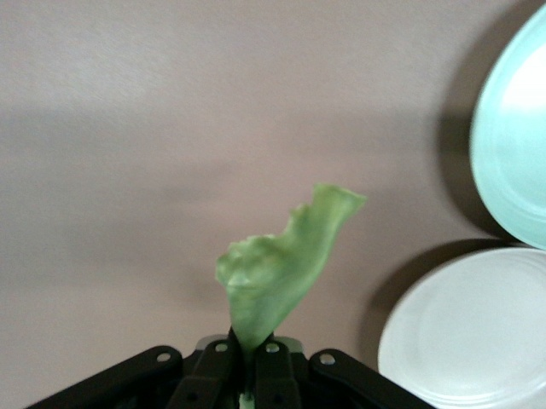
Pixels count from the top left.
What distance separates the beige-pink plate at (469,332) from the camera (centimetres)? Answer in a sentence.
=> The camera sees the beige-pink plate at (469,332) at a depth of 30.1 centimetres.
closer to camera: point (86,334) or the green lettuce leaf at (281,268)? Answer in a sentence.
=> Point (86,334) and the green lettuce leaf at (281,268) differ in depth, and the closer of them is the green lettuce leaf at (281,268).
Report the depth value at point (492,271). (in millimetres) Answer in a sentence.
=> Point (492,271) has a depth from the camera of 279 millimetres.
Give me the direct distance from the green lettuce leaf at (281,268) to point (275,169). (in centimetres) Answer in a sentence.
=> The direct distance between the green lettuce leaf at (281,268) and point (275,169) works out to 14.8 centimetres.
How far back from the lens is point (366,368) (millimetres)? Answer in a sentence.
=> The depth of point (366,368) is 106 millimetres.
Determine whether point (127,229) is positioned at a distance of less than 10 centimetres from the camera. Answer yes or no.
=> no
